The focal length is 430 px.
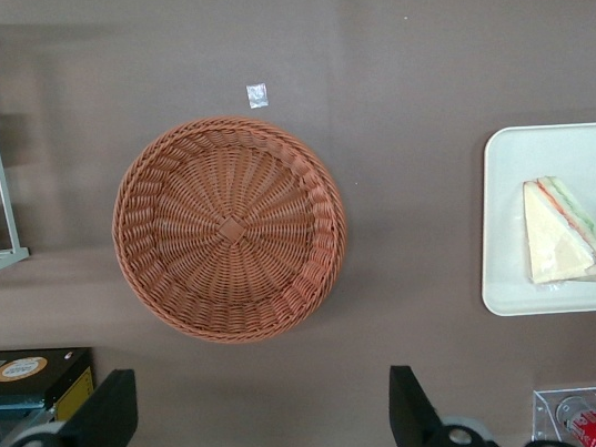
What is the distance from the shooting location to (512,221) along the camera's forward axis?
59.8cm

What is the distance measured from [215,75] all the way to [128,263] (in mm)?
271

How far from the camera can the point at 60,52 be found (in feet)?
1.825

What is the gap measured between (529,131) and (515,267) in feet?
0.621

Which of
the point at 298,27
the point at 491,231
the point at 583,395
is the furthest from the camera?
the point at 583,395

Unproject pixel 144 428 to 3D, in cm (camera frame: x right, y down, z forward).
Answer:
(-23.3, 31.3, 65.4)

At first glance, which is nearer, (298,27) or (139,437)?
(298,27)

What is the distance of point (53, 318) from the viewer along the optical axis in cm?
62.2

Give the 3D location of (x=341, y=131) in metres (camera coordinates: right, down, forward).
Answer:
(0.058, -0.124, 0.578)

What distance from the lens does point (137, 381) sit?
0.640 metres

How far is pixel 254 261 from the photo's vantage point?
0.592 metres

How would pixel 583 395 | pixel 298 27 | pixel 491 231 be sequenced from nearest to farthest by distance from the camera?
pixel 298 27 → pixel 491 231 → pixel 583 395

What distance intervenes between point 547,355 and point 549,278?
0.410 ft

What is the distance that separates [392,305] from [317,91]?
0.317 m

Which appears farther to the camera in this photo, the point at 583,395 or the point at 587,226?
the point at 583,395

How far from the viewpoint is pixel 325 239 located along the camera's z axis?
0.561 meters

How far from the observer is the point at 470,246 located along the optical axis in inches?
23.90

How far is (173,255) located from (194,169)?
123mm

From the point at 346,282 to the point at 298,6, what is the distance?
377 mm

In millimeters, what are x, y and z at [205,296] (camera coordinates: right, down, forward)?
(-129, 102, 602)

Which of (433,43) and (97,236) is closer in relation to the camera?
(433,43)

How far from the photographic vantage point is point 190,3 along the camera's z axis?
54.8cm

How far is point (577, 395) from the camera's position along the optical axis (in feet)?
2.123
